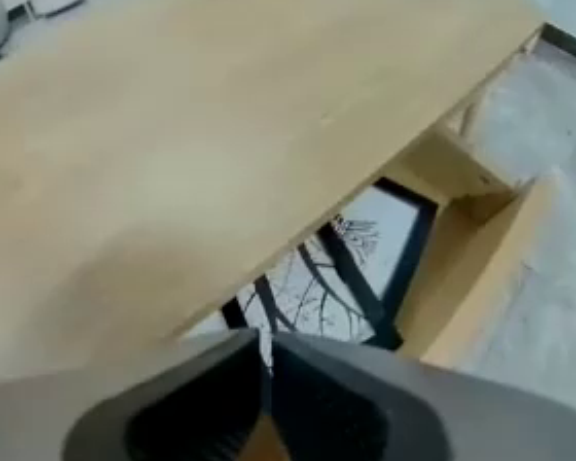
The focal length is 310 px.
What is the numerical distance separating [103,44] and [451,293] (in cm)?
43.8

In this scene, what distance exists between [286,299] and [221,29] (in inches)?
11.27

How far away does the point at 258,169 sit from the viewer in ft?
0.63

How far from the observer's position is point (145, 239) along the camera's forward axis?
0.561 ft

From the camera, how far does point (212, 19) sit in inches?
12.07

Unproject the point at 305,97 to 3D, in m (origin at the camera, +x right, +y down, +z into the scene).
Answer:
(0.014, -0.103, 0.227)

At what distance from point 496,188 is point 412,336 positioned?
0.510 feet

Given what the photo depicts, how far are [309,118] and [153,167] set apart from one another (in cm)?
11.6

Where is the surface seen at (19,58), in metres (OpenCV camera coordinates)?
(-0.371, -0.225, 0.300)

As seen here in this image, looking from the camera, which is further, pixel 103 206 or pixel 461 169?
pixel 461 169

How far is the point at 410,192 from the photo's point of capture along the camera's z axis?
0.980ft

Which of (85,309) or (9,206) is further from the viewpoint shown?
(9,206)

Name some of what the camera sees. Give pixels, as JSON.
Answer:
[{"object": "drawer", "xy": [490, 245]}]

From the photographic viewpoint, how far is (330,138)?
0.20 metres

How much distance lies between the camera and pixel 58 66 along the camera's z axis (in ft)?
0.90

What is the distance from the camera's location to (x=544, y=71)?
1.01 metres

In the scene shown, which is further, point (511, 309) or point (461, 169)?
point (511, 309)

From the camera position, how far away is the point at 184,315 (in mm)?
151
